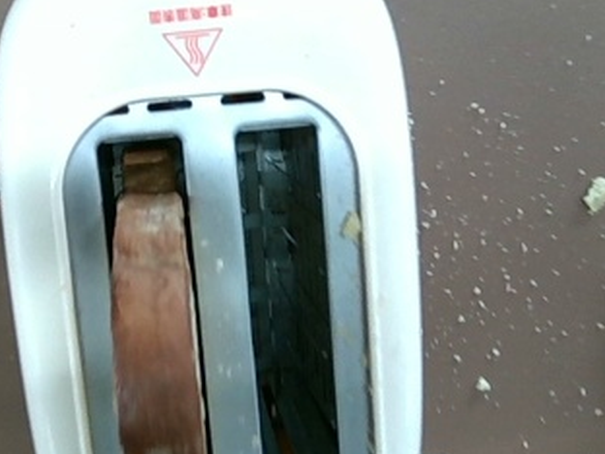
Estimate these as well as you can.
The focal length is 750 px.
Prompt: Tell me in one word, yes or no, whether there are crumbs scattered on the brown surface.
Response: Yes

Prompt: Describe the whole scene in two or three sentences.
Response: A white toaster with a metal top panel is seen from above on a brown surface. One of its two slots holds something brown that looks like bread, while the other looks mostly empty and dark. Pale crumbs are scattered to the right of the toaster, and red markings are printed on its casing.

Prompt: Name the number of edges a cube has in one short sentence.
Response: A cube has twelve edges.

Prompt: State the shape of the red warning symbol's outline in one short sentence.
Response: The red warning symbol is outlined by a triangle pointing downward.

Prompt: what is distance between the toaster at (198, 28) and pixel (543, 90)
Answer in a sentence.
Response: My estimate is 25.1 cm.

